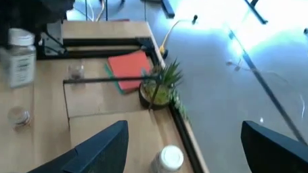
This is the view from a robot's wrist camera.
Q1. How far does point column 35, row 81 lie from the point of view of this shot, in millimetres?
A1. 620mm

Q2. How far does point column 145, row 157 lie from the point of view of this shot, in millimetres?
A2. 507mm

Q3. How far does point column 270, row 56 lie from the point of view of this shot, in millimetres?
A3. 2437mm

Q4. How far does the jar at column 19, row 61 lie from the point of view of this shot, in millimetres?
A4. 405mm

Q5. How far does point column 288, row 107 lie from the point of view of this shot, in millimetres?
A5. 1977mm

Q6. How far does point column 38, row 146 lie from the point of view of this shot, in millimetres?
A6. 515mm

